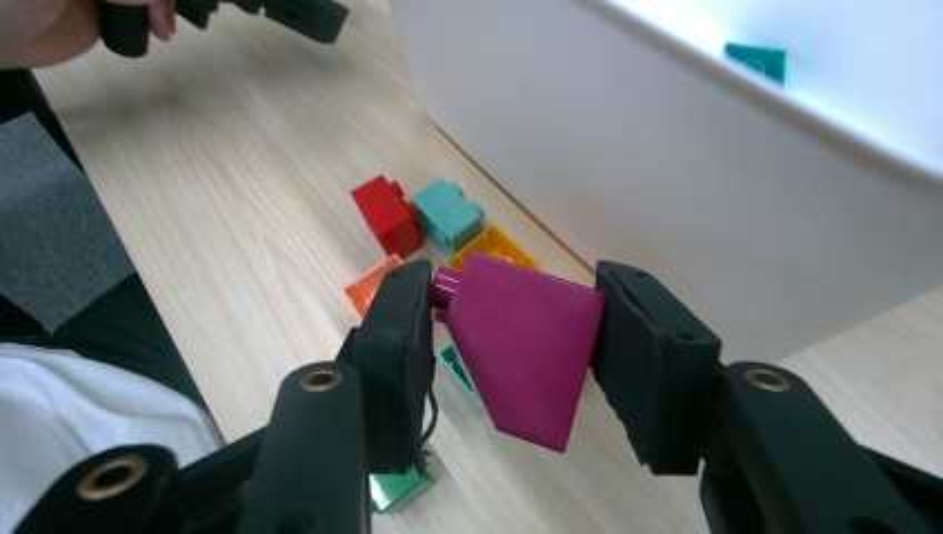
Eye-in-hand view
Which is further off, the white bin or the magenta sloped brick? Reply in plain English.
Comparing the magenta sloped brick and the white bin, the more distant object is the white bin.
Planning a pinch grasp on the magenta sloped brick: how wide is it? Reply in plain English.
The magenta sloped brick measures 2.6 cm across.
